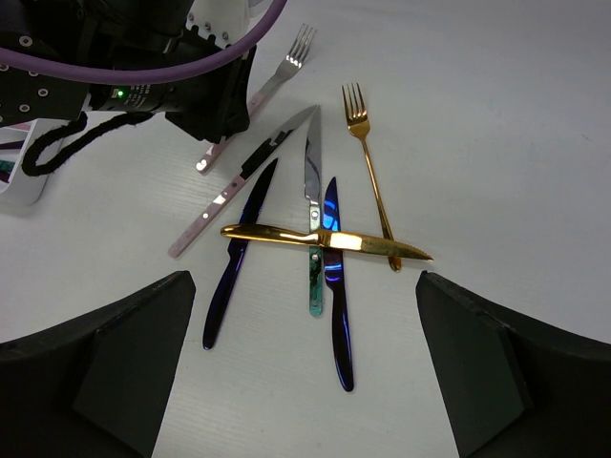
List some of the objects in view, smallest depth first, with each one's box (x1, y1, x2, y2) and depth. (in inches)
1. dark blue knife: [323, 177, 354, 392]; 14.9 in
2. gold knife: [221, 223, 432, 260]; 15.0 in
3. dark blue knife: [202, 158, 278, 350]; 15.6 in
4. gold fork: [342, 83, 402, 272]; 16.4 in
5. knife with green handle: [305, 107, 324, 317]; 16.4 in
6. knife with pink handle: [168, 105, 318, 259]; 16.5 in
7. white plastic tray: [0, 119, 65, 206]; 16.6 in
8. fork with pink handle: [196, 24, 316, 175]; 17.7 in

